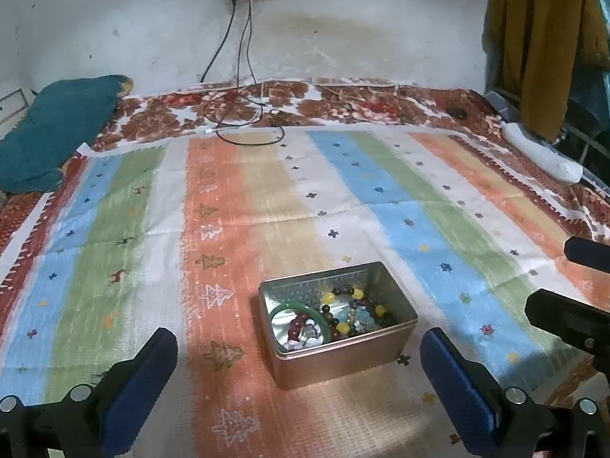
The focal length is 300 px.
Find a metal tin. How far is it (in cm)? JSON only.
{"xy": [297, 368], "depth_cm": 25.3}
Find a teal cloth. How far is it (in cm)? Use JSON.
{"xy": [70, 111], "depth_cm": 65.1}
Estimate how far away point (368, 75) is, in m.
1.077
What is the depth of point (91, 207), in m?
0.495
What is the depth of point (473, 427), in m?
0.064
